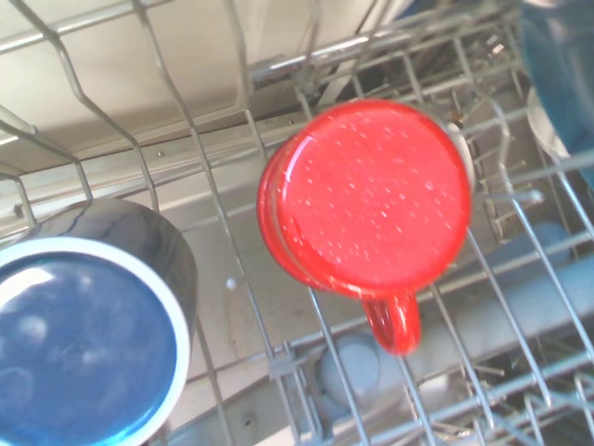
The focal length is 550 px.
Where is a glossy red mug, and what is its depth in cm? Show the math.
Pixel: (364, 195)
Opposite edges: (289, 141), (446, 264)
Size in the image = √((446 - 289)² + (264 - 141)²) = 199 px
Physical size ≈ 8.1 cm
Depth = focal length × physical size / size in the image = 550 × 8.1 / 199 = 22.4 cm
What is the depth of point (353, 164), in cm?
22.3
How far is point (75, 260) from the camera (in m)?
0.197
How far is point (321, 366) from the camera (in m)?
0.308
